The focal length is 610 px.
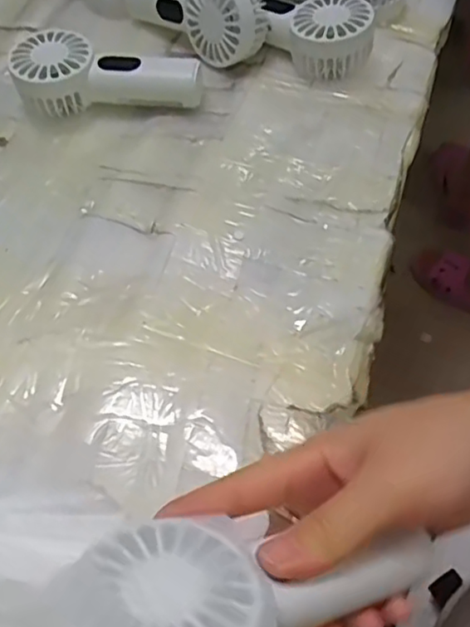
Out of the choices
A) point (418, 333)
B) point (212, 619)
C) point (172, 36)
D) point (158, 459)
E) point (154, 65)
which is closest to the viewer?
point (212, 619)

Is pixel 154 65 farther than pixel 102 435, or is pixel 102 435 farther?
pixel 154 65

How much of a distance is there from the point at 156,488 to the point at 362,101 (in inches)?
12.45

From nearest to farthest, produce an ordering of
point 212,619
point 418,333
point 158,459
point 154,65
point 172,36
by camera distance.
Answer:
point 212,619 < point 158,459 < point 154,65 < point 172,36 < point 418,333

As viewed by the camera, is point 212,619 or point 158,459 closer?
point 212,619

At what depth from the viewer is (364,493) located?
216mm

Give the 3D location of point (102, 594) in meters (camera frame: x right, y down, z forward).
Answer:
(-0.042, 0.089, 0.190)

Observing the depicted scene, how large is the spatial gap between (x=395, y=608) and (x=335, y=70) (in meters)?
0.374

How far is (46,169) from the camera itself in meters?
0.438

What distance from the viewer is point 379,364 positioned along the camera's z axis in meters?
1.167

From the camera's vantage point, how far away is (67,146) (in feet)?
1.474

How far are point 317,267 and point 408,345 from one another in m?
0.862

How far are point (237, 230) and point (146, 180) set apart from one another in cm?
7.8

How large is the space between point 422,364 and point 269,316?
892 millimetres

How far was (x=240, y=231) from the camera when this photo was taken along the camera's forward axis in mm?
386

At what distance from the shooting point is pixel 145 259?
378mm

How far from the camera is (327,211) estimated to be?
395 mm

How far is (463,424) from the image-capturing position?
0.777 feet

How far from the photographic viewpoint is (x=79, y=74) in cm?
43.8

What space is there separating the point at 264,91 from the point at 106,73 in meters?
0.117

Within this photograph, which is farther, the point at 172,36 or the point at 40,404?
the point at 172,36

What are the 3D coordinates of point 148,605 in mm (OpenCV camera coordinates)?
(-27, 92, 189)

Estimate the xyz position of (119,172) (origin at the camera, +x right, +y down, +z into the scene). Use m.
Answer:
(-0.080, -0.098, 0.424)
